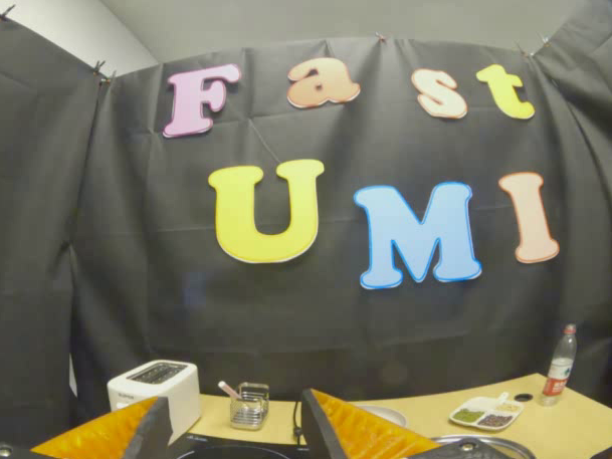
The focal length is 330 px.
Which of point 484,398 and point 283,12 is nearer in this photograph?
point 484,398

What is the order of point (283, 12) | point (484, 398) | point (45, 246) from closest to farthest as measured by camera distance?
point (484, 398), point (45, 246), point (283, 12)

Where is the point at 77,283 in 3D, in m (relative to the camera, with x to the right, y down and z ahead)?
(-0.790, 0.217, 0.903)

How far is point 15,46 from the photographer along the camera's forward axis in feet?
2.054

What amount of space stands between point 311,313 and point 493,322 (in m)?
0.577

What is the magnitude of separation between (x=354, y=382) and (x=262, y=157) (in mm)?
832

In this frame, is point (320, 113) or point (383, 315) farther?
point (320, 113)

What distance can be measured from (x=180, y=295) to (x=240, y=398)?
0.424 metres

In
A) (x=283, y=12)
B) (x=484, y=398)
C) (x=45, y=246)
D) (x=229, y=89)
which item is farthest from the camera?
(x=283, y=12)

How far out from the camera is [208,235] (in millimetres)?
951

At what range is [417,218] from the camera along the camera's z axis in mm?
911

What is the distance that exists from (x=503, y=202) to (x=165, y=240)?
1106 mm

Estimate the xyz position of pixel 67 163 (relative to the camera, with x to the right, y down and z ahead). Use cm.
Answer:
(-87.8, -30.2, 94.2)

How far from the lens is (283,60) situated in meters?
1.088

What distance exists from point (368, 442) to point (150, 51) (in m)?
3.000

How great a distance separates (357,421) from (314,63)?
1256mm

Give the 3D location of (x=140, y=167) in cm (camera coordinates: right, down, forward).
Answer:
(-58.9, -26.5, 103.0)

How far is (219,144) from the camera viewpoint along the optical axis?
1.023m

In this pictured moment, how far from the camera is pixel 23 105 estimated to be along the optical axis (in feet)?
2.370

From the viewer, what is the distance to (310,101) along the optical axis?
1.035 m

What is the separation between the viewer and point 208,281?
924 millimetres

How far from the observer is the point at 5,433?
414 mm
